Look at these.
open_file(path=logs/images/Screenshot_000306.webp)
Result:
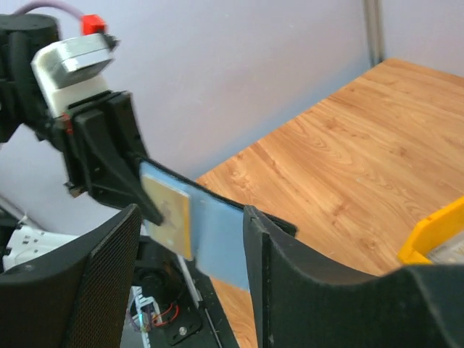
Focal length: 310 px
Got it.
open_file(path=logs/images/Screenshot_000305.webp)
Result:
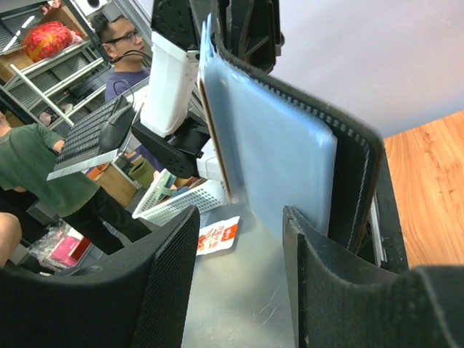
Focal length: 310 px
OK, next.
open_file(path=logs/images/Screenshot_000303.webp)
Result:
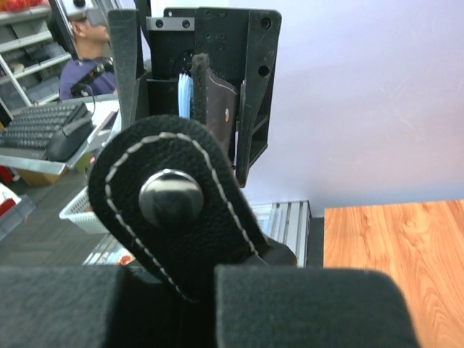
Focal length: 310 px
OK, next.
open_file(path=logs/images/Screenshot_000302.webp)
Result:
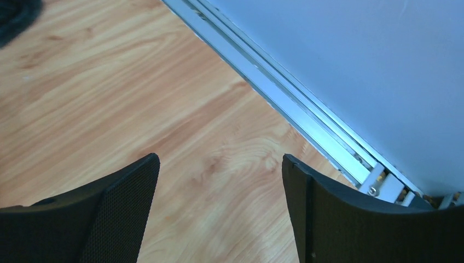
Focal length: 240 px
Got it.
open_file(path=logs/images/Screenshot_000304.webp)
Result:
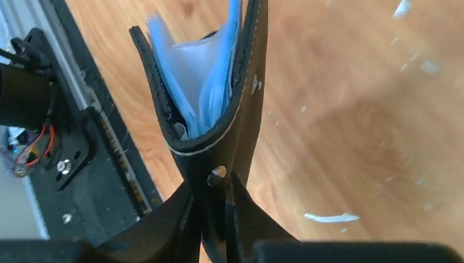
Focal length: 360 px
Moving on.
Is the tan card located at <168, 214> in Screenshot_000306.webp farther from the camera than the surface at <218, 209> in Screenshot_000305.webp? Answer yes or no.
No
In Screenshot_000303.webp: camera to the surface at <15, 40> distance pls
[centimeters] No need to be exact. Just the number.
355
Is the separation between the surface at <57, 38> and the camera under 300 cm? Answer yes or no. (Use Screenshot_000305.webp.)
No
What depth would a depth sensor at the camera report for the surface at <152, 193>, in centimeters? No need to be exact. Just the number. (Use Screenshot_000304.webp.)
31
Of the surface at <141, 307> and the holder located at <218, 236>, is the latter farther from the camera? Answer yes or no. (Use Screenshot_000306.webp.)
No
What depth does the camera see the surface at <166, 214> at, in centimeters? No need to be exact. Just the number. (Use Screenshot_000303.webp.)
6
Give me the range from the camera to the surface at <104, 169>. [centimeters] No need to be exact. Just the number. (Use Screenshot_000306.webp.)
29
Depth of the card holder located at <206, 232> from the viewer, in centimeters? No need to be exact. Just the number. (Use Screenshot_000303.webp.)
7
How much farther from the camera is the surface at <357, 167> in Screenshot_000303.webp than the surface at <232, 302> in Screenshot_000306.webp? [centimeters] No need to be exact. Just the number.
14
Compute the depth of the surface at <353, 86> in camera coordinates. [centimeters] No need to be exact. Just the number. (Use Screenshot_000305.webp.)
67
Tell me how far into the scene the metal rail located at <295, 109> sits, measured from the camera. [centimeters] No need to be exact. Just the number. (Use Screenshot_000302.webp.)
31
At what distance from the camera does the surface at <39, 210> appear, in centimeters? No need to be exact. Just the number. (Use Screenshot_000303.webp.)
325
